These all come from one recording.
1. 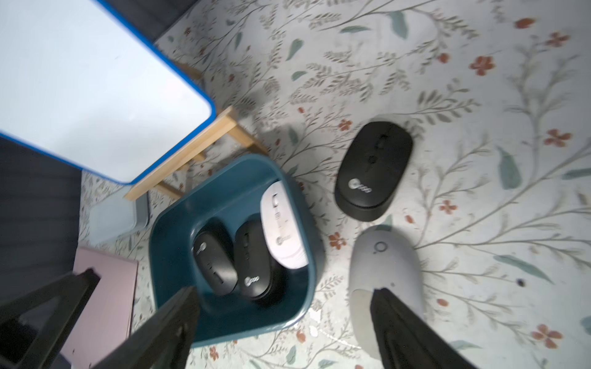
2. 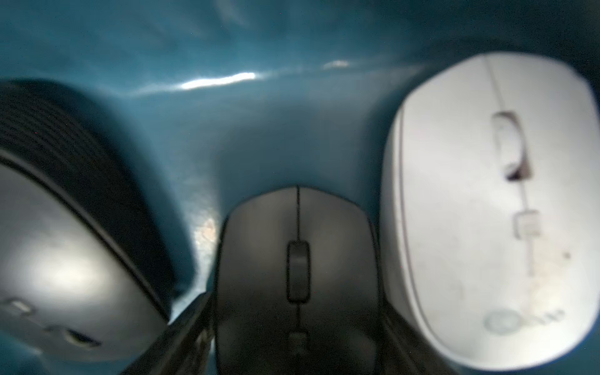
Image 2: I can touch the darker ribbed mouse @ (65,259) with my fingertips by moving seven centimetres left, four centimetres up and two centimetres back.
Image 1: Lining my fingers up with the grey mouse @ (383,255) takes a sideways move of nine centimetres right.
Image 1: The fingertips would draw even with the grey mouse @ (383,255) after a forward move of eight centimetres.
